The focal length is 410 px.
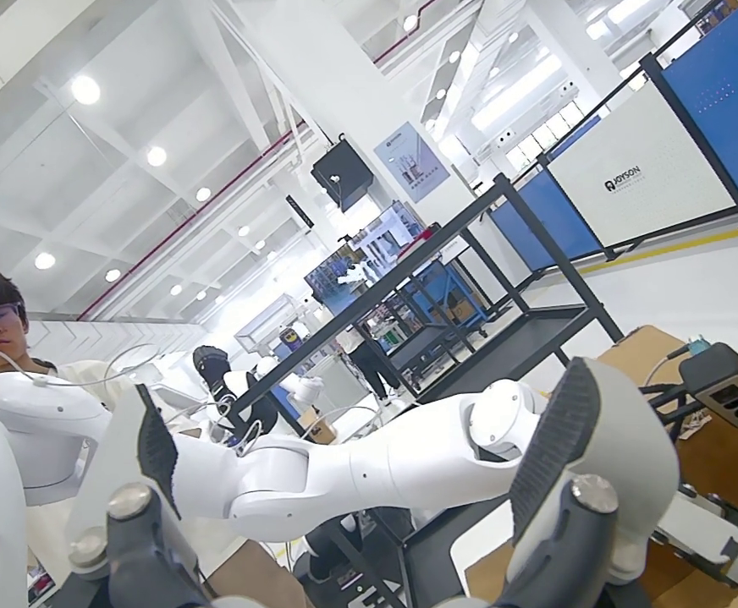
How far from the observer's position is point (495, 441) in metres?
0.39

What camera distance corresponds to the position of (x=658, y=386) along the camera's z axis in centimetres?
30.6

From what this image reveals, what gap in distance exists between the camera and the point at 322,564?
1.39m

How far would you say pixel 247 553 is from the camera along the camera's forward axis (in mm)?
809
